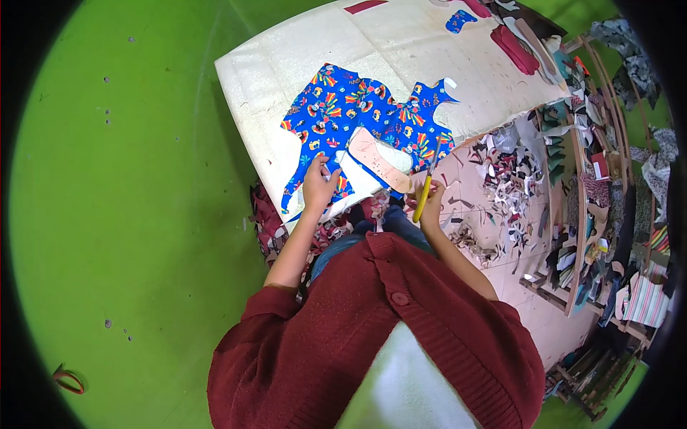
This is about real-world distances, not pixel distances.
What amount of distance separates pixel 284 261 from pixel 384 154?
31.8 cm

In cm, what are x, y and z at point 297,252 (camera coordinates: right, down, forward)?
(-9.2, 7.2, 38.6)

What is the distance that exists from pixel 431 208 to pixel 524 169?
50.19 inches

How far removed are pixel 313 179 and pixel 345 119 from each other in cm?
17.2

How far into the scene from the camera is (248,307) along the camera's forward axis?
0.306 meters

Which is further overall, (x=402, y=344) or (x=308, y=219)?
(x=308, y=219)

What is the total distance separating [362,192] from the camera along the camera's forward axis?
1.615 ft

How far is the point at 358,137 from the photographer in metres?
0.486

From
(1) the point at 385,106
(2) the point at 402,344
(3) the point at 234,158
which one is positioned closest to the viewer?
(2) the point at 402,344

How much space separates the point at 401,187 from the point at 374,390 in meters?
0.413

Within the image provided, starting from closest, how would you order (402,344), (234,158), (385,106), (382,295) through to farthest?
(402,344) → (382,295) → (385,106) → (234,158)

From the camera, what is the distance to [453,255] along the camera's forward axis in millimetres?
388

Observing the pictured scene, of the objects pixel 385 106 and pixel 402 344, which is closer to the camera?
pixel 402 344

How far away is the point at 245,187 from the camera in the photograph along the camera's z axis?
1.039 m

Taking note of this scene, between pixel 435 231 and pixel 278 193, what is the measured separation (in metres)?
0.354

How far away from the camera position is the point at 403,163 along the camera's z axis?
0.488 m

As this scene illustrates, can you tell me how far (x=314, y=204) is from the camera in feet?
1.377

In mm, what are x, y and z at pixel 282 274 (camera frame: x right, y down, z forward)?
(-115, 109, 362)

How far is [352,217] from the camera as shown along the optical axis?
121.8cm

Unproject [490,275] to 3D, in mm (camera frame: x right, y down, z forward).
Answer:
(988, 442, 1261)

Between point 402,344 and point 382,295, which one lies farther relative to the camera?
point 382,295

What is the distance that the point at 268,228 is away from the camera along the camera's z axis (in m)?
1.130

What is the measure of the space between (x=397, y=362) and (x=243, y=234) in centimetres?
98.4
